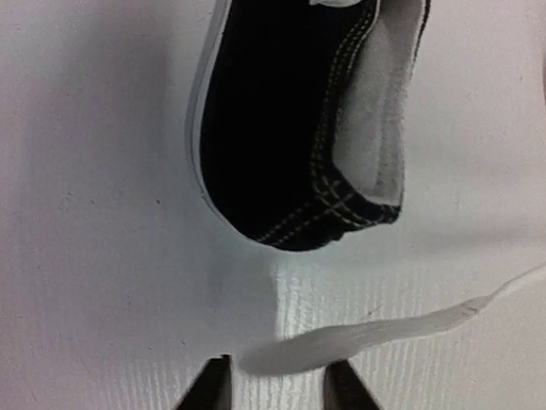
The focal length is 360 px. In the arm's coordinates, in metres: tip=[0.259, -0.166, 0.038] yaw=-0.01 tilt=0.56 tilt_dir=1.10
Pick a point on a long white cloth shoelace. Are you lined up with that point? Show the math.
Long white cloth shoelace: at (316, 348)
Spot straight below the gripper: (255, 326)
Error right in the image ≈ 0.025 m
Error up in the image ≈ -0.013 m
Image right, in the arm's axes = (cos(yaw), sin(yaw)) = (cos(-0.01), sin(-0.01)) = (1.000, -0.010)
Image up, in the arm's axes = (-sin(yaw), cos(yaw)) = (0.010, 1.000)
Move = error right × image right + error up × image up = 0.025 × (1.000, -0.010) + (-0.013) × (0.010, 1.000) = (0.025, -0.013) m
Goal = tip + move = (0.259, -0.166) + (0.025, -0.013) = (0.284, -0.179) m
Distance to move = √(0.025² + (-0.013)²) = 0.028 m
Lined up (within 0.02 m)? 0.028 ≥ 0.02, so no
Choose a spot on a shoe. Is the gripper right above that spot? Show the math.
Shoe: at (332, 111)
Spot straight below the gripper: (255, 326)
Error right in the image ≈ 0.008 m
Error up in the image ≈ 0.069 m
Image right, in the arm's axes = (cos(yaw), sin(yaw)) = (cos(-0.01), sin(-0.01)) = (1.000, -0.010)
Image up, in the arm's axes = (-sin(yaw), cos(yaw)) = (0.010, 1.000)
Move = error right × image right + error up × image up = 0.008 × (1.000, -0.010) + 0.069 × (0.010, 1.000) = (0.009, 0.069) m
Goal = tip + move = (0.259, -0.166) + (0.009, 0.069) = (0.268, -0.097) m
Distance to move = √(0.009² + 0.069²) = 0.070 m
Lined up (within 0.02 m)? 0.070 ≥ 0.02, so no
